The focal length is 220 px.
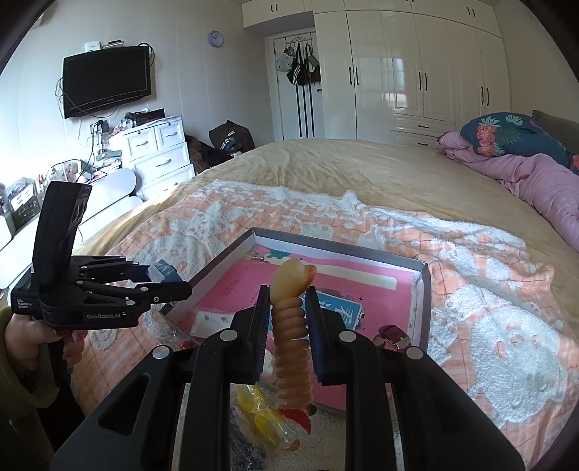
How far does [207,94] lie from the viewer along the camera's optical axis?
75.67 inches

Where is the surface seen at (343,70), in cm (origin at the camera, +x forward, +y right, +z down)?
(195.3, 64.6, -192.5)

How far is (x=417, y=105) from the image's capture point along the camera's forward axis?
182.9 centimetres

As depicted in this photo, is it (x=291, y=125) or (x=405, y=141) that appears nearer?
(x=405, y=141)

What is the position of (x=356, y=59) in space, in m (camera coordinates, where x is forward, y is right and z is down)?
(1.815, 0.780, -2.020)

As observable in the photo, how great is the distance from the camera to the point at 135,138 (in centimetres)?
112.7

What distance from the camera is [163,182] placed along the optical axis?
4.692 ft

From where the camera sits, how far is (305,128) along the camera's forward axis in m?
3.147

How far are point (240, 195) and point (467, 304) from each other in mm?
629

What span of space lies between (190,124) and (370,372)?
237.7 centimetres

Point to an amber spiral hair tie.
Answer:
(292, 348)

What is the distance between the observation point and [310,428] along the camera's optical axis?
0.154 metres

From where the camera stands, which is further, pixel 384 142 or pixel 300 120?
pixel 300 120

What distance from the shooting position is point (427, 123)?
1.874 meters

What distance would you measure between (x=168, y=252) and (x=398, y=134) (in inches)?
101.86

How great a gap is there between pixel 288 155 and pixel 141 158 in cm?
102.9

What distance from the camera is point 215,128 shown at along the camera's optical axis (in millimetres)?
2174

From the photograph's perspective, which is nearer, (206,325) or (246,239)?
(206,325)
